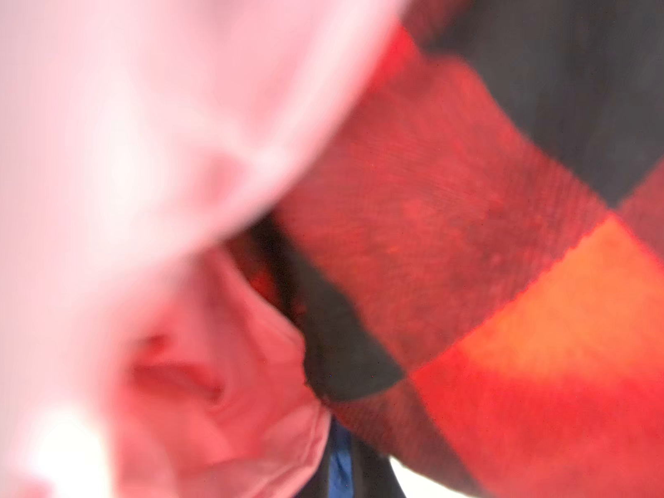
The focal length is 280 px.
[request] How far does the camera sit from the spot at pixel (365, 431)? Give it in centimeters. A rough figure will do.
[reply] 7 centimeters
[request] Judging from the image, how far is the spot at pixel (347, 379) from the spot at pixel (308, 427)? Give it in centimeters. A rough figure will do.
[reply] 3 centimeters
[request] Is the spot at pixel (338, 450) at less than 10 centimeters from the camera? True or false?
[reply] true
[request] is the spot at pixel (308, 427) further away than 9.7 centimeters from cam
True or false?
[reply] true
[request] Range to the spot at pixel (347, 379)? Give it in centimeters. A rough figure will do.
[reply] 12 centimeters
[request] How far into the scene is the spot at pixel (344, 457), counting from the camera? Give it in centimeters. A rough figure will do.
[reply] 7 centimeters
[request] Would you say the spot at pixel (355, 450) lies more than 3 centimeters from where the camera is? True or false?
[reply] true
